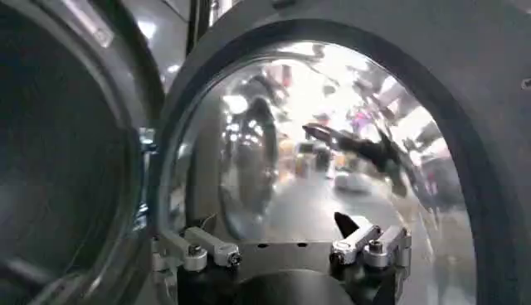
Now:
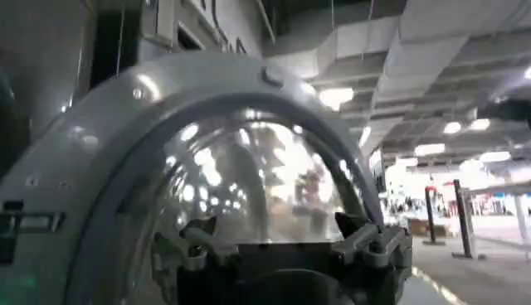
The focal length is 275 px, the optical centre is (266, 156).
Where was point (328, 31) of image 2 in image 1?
out of view
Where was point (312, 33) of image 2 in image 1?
out of view
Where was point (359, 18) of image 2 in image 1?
out of view
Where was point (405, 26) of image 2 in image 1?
out of view
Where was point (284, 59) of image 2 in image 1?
out of view
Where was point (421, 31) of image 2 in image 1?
out of view
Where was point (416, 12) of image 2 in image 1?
out of view
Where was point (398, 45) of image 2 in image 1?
out of view
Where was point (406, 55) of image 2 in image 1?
out of view
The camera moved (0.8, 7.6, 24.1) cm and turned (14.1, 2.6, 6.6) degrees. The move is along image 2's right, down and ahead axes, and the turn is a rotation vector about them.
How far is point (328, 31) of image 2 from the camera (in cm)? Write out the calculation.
In image 1: out of view, so can't triangulate
Depth by eye ≈ 498.9 cm
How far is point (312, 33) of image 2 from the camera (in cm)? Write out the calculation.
In image 1: out of view, so can't triangulate
Depth by eye ≈ 507.5 cm
